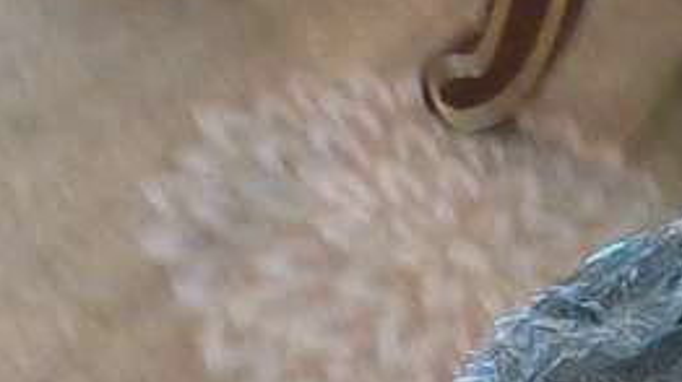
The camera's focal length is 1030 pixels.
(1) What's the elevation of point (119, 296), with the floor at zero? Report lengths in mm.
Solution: It's 0 millimeters up.
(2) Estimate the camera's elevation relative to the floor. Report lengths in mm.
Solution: The camera is at 481 millimeters.
